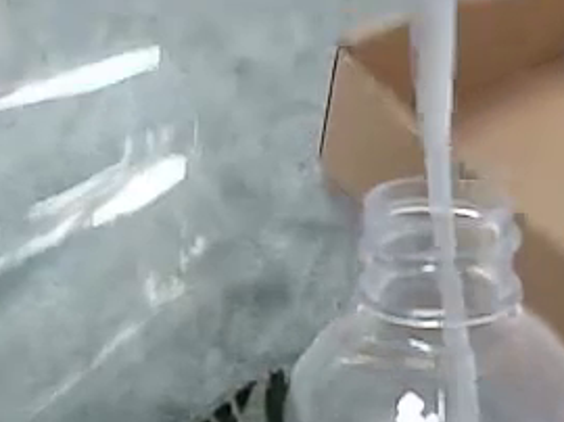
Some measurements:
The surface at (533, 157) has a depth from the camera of 34 centimeters.
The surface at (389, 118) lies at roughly 28 centimeters from the camera.
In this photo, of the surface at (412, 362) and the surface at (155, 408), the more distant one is the surface at (155, 408).
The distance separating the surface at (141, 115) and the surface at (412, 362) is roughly 23 centimeters.
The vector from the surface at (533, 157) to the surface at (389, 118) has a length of 9 centimeters.
